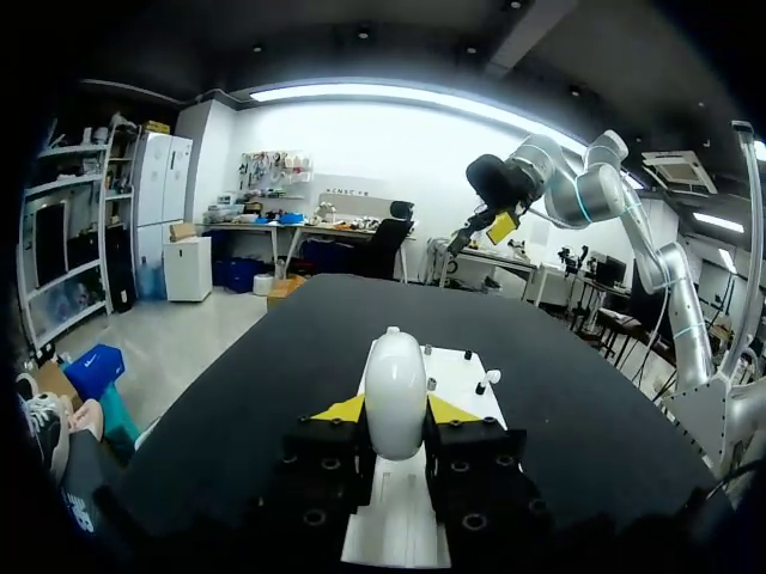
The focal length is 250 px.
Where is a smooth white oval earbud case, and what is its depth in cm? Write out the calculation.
Location: (395, 380)
Endpoints: (365, 394), (426, 394)
Apparent span = 426 - 365 = 61 px
Actual span ≈ 2.6 cm
Distance from the camera = focal length * actual span / apparent span = 250 * 2.6 / 61 = 10.7 cm
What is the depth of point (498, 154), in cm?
268.5
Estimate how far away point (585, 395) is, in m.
0.292
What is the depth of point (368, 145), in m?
2.674
